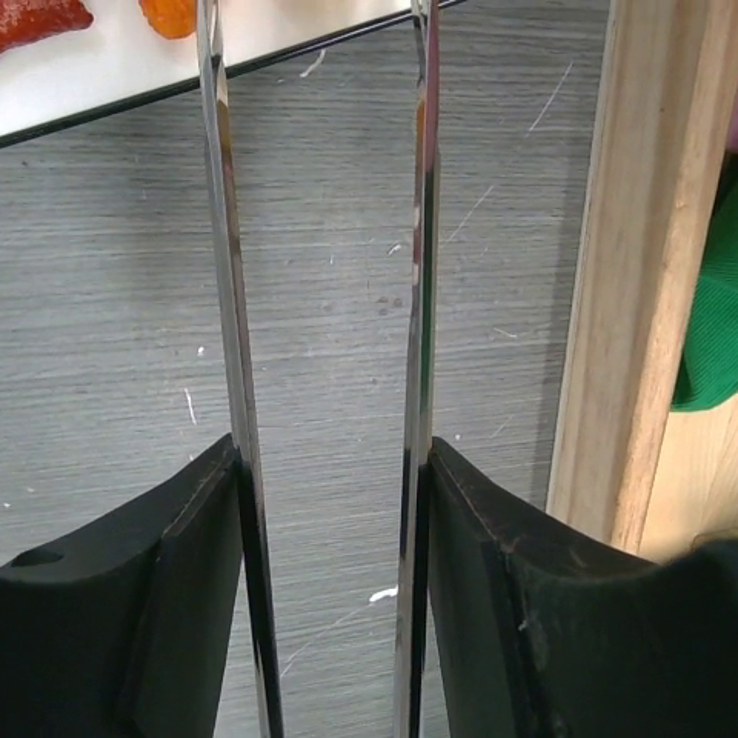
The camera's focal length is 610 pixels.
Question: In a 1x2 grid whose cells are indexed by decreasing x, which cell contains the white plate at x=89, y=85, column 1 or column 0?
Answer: Column 1

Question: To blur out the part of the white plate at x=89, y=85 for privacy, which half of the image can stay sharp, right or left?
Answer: Right

